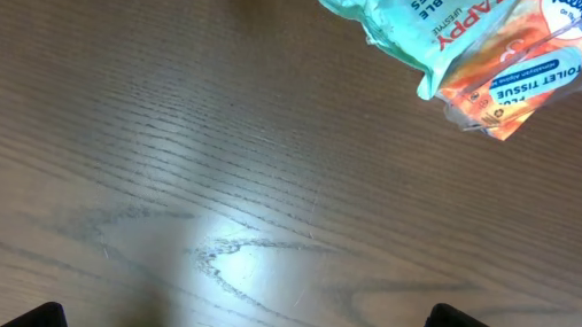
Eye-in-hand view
(1) If only the right half of the picture were blacked out, would the teal pack at (423, 20) be mostly blacked out too?
Solution: yes
(2) Cropping in from just one edge, from which edge, bottom or top, would the teal pack at (423, 20) survive longer than the orange packet at (502, 83)?
Solution: bottom
(3) Is the gripper's horizontal pixel coordinate larger or smaller than the teal pack at (423, 20)'s, when x is measured from the left edge of the camera image?
Solution: smaller
